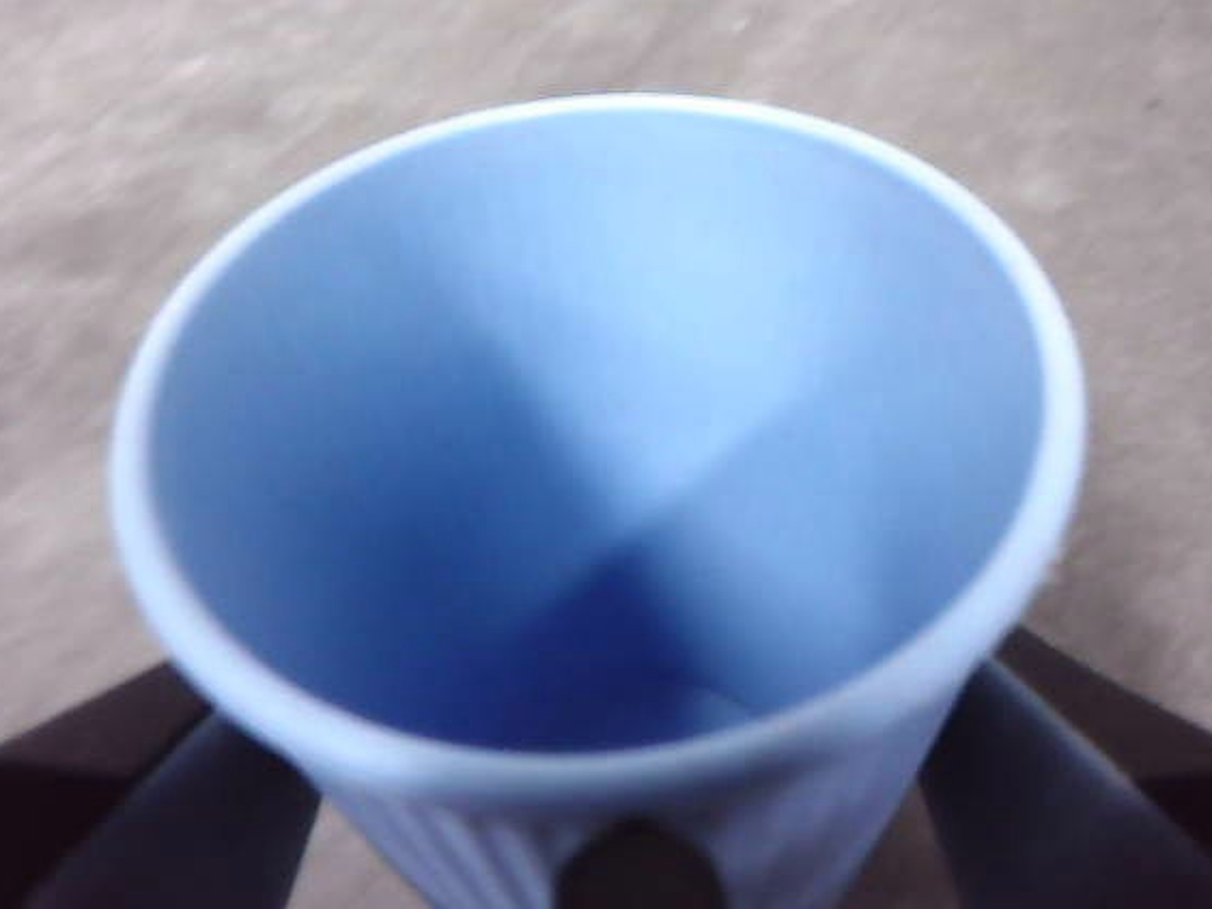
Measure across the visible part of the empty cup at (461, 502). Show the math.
True size ≈ 7.1 cm
Endpoints: (110, 502), (1073, 502)
Apparent size = 1073 - 110 = 963 px
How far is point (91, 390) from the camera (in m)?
0.26
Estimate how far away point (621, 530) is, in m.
0.15
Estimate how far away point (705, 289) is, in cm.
12.2
